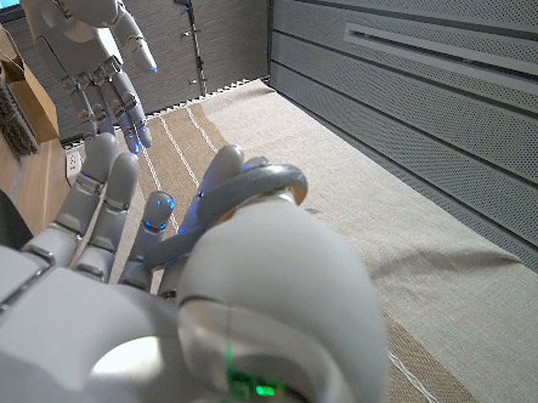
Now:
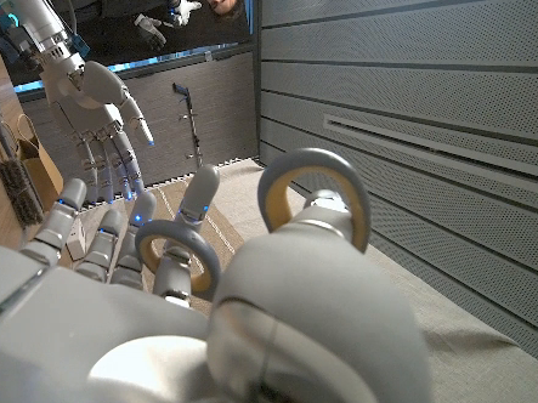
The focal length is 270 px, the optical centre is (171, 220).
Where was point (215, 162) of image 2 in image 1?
[221, 85]
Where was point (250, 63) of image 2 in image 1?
out of view
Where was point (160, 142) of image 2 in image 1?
[161, 66]
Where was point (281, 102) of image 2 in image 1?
[294, 10]
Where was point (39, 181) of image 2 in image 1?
[28, 107]
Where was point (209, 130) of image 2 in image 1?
[214, 49]
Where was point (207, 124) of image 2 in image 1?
[211, 42]
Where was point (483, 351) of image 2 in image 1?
[485, 268]
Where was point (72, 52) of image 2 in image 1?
out of view
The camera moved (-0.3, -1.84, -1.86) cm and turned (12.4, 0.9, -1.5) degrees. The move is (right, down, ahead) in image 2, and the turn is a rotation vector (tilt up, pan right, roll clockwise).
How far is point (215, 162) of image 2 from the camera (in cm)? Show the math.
Match in image 1: (221, 85)
Lens distortion: small, but non-square pixels can throw off triangulation
Depth by eye ≈ 228.5 cm
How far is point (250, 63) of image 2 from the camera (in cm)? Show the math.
Match in image 1: out of view, so can't triangulate
Depth by eye ≈ 210.4 cm
